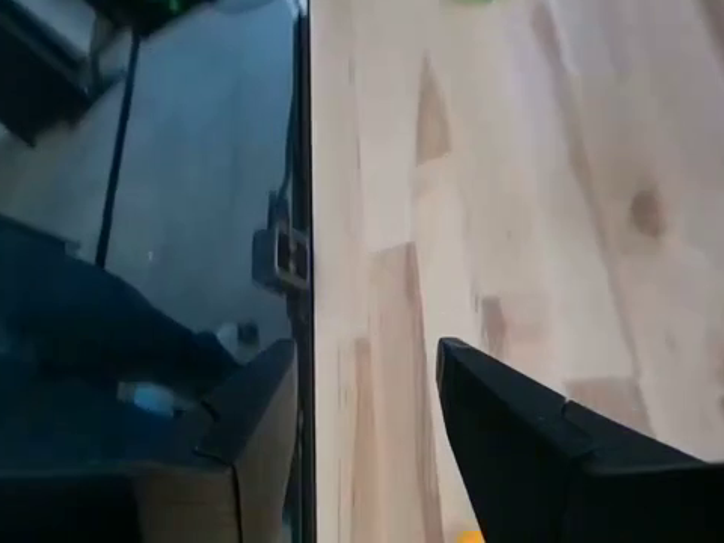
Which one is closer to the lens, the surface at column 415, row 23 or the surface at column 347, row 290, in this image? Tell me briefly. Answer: It's the surface at column 347, row 290.
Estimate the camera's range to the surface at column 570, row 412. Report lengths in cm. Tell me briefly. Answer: 7.3 cm or so.
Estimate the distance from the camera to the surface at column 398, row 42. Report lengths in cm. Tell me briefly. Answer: Its depth is about 47.3 cm.
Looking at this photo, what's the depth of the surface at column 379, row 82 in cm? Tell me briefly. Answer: Maybe 46.9 cm.
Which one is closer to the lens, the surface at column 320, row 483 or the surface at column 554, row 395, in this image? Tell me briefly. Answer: The surface at column 554, row 395, it seems.
